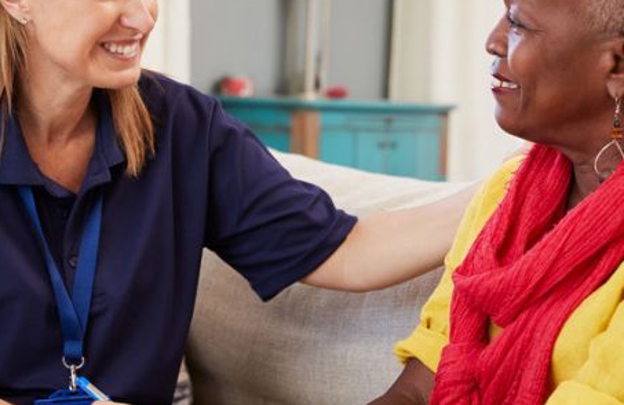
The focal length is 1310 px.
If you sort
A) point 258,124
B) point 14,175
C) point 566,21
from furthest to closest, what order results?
point 258,124, point 14,175, point 566,21

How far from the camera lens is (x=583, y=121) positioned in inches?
54.1

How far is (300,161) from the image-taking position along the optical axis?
8.06 feet

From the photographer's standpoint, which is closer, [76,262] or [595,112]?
[595,112]

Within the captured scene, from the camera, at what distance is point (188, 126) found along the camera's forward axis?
1.89 metres

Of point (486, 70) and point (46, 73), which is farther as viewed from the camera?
point (486, 70)

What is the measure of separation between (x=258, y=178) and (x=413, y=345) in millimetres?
434

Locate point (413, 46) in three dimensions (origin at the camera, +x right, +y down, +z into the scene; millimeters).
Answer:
(389, -597, 5029)

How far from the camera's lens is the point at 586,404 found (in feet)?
3.95

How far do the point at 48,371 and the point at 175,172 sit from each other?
336mm

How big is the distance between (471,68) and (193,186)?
3325 millimetres

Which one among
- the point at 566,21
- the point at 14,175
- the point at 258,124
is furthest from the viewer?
the point at 258,124

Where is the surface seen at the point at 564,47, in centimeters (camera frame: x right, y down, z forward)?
(26, -16, 133)

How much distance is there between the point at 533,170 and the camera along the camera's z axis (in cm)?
147

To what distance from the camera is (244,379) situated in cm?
216

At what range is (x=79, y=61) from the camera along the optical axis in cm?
173

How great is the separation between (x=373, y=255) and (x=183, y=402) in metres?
0.50

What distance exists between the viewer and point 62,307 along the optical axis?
1.71 metres

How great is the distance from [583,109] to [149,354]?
28.5 inches

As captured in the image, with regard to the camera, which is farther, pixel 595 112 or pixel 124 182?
pixel 124 182

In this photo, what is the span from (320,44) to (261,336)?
2.60 m

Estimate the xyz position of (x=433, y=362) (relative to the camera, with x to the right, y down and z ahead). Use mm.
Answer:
(143, 190, 1552)

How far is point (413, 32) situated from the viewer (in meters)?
5.03
